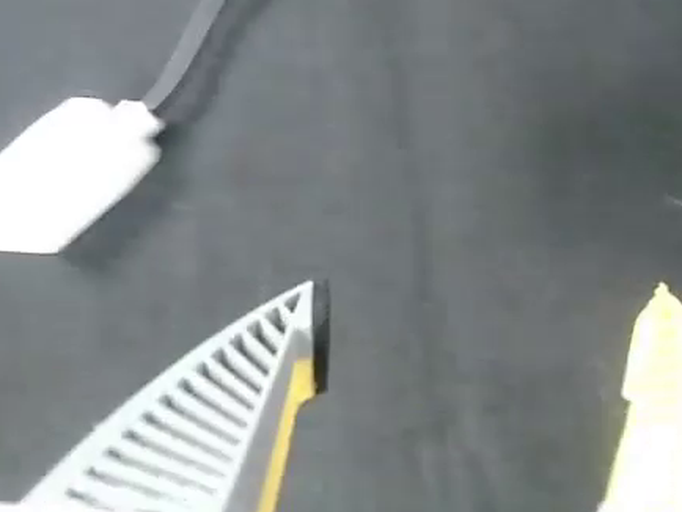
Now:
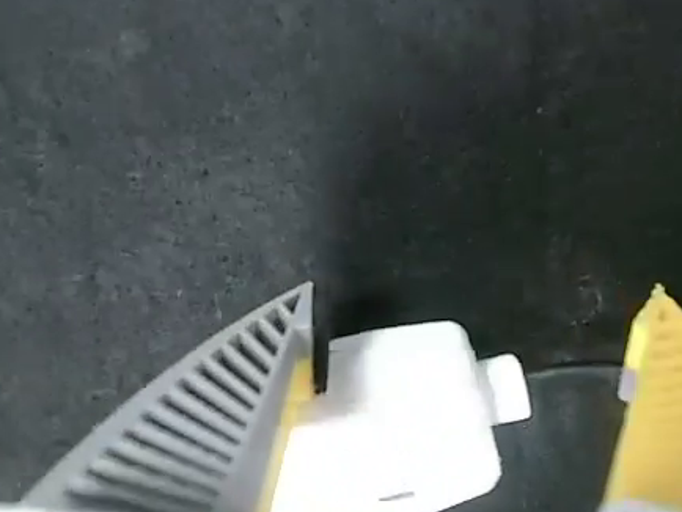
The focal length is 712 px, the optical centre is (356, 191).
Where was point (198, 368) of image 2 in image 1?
on the gripper
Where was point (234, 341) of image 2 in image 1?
on the gripper
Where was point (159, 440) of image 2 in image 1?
moved
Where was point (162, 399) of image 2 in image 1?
on the gripper
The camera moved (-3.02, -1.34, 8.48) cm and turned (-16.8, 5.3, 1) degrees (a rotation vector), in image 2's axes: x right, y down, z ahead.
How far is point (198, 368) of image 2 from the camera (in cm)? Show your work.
In image 1: it moves with the camera, so can't triangulate
Depth ≈ 10.5 cm
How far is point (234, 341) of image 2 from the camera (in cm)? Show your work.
In image 1: it moves with the camera, so can't triangulate
Depth ≈ 11.2 cm
